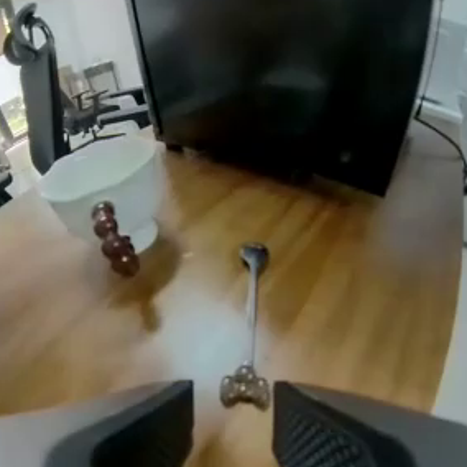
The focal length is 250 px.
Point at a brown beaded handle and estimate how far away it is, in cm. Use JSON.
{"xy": [117, 247], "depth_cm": 14.7}
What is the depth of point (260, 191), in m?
0.28
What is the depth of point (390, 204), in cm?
24.9
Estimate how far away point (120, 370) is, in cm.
15.4
